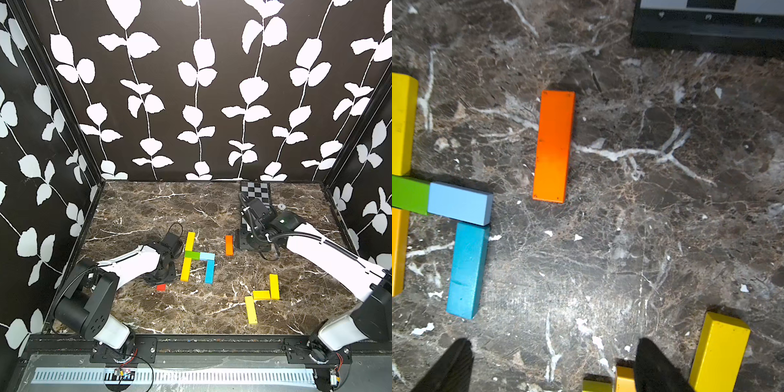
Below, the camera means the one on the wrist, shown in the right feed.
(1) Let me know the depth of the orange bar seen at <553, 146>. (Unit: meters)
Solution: 0.219
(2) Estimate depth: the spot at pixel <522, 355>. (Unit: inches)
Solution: 9.8
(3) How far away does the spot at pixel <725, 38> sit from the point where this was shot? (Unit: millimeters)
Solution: 197
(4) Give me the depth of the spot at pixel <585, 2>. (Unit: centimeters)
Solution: 22.3
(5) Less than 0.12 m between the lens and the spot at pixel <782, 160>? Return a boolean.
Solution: false
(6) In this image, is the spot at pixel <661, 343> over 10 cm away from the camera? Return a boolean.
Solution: true
